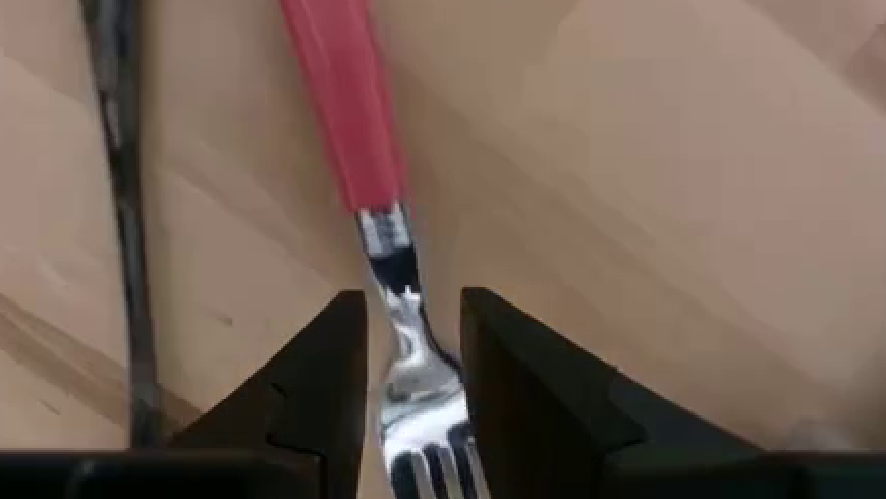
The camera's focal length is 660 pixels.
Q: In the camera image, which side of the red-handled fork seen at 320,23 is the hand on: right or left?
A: right
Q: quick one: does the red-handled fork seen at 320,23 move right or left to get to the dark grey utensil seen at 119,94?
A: left
